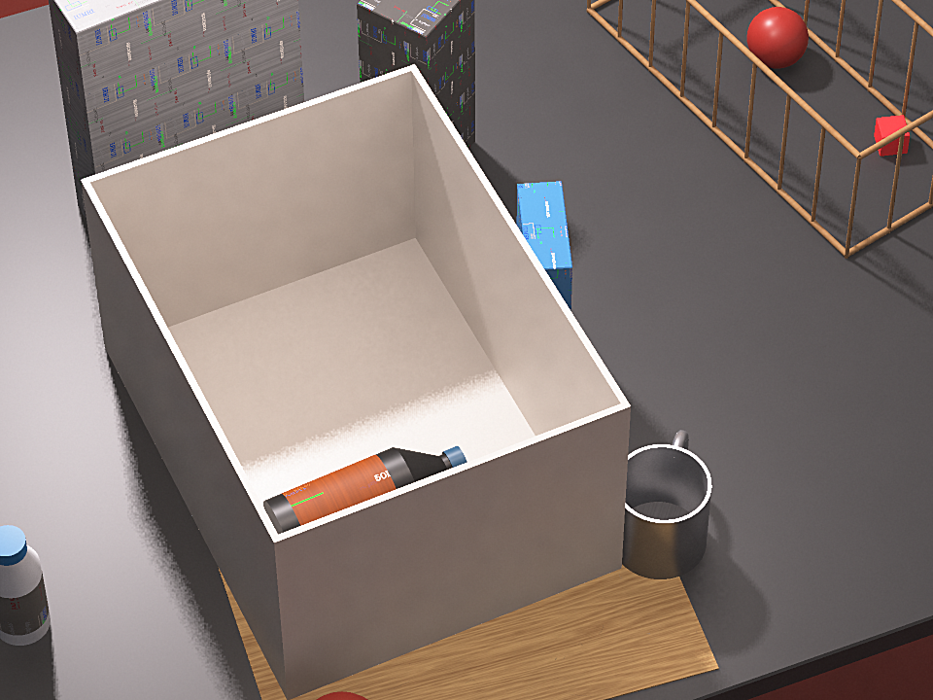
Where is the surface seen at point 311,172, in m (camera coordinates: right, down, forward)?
(-0.132, -0.151, 2.869)

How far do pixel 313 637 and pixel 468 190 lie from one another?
404mm

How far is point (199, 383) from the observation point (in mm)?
2898

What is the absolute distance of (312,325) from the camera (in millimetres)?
2938

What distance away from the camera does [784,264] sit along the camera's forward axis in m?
2.984

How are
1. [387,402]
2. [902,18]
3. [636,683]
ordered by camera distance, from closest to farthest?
[636,683] → [387,402] → [902,18]

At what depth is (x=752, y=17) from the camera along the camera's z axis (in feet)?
10.407

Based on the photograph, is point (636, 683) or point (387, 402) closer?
point (636, 683)

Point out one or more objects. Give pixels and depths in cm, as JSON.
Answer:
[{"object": "mug", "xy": [666, 509], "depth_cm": 281.3}, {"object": "ball", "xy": [777, 37], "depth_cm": 308.8}]

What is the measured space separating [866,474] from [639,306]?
0.260 m

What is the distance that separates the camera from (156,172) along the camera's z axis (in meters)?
2.781

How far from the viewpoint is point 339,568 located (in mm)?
2595

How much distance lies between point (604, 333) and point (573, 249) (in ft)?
0.326

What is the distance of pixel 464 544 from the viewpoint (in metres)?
2.649

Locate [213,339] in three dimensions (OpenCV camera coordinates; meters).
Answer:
(-0.220, -0.009, 2.928)

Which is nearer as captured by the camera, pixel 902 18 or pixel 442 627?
pixel 442 627

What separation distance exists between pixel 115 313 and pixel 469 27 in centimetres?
40.9

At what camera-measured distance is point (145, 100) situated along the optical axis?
2.881m
